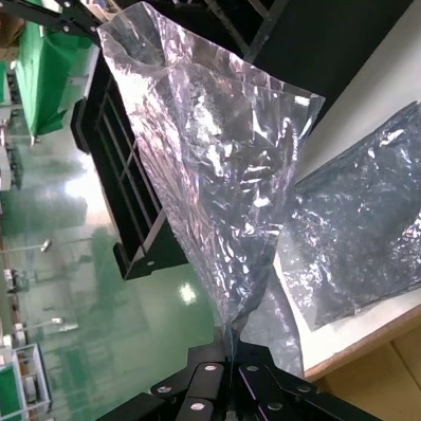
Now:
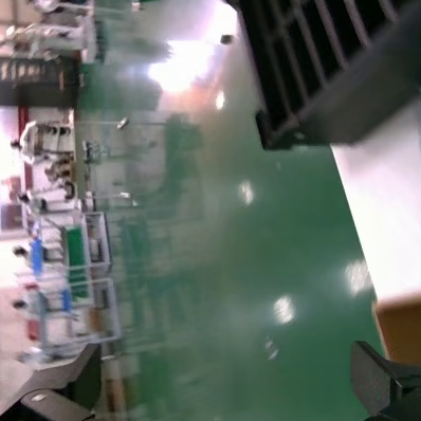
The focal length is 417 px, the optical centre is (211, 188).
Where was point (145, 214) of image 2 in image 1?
[82, 336]
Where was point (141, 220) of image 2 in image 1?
[79, 344]
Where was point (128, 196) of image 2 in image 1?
[60, 321]
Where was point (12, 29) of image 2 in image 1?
out of view
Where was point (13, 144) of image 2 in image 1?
out of view
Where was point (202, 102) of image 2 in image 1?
hidden
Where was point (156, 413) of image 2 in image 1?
out of view
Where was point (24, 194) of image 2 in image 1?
out of view
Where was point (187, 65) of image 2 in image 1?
hidden
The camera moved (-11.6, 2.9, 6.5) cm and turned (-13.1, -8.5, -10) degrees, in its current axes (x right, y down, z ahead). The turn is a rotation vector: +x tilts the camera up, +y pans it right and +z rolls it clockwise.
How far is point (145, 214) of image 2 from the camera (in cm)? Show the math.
Match in image 1: (82, 336)
Lens distortion: small
With the camera's turn undone = (82, 336) rotated by (13.1, 8.5, 10) degrees = (138, 215)
Disparity in x = 138 - 145 = -7 px, too small to triangulate
Depth ≈ 457.7 cm
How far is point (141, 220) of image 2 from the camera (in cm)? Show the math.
Match in image 1: (79, 344)
Lens distortion: small
With the camera's turn undone = (79, 344) rotated by (13.1, 8.5, 10) degrees = (134, 221)
Disparity in x = 134 - 141 = -7 px, too small to triangulate
Depth ≈ 477.1 cm
